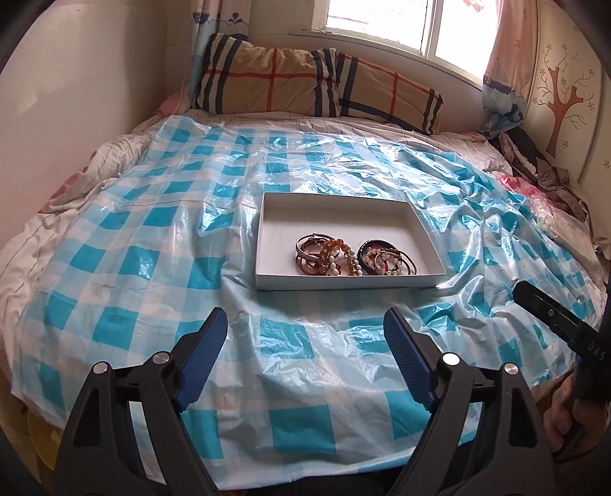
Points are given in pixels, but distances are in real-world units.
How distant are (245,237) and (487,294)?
43.6 cm

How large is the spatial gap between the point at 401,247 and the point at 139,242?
45.2 centimetres

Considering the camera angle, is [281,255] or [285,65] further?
[285,65]

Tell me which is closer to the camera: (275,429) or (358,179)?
(275,429)

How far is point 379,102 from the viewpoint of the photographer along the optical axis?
89.6 centimetres

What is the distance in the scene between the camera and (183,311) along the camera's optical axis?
0.267m

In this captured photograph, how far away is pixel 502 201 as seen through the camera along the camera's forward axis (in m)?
0.533

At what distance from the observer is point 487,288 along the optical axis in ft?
1.079

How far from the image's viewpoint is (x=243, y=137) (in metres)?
0.721

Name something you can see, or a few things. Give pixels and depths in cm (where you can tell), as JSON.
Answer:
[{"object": "blue-and-white checked plastic sheet", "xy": [172, 214], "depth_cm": 37.4}, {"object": "amber bead string", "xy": [336, 256]}, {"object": "white shallow box", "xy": [340, 209], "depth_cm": 44.1}]

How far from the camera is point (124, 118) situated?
657mm

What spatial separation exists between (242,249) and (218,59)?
3.035 feet

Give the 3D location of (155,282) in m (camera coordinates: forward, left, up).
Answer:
(0.281, 0.207, -0.047)

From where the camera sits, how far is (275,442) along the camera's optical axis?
0.533 ft

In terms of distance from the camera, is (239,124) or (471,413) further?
(239,124)

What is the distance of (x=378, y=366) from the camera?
8.94 inches

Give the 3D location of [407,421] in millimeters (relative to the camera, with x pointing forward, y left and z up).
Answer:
(165, -101, -168)

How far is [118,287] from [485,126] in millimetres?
1836
